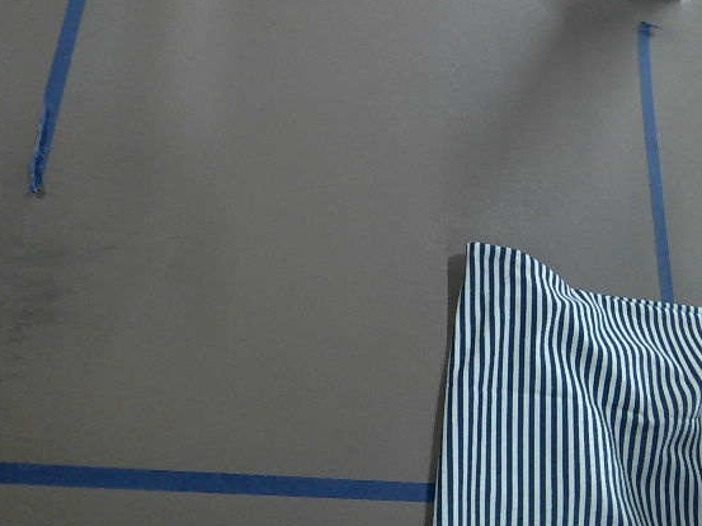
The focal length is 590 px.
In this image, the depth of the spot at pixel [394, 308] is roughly 35 centimeters.
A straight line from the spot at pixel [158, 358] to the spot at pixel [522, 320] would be 21 centimeters long.
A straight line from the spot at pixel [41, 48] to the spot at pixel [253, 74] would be 13 centimeters long.
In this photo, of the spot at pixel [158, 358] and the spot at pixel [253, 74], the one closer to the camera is the spot at pixel [158, 358].
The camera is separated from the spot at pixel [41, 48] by 36 centimeters.
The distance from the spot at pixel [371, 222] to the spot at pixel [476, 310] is 8 centimeters.
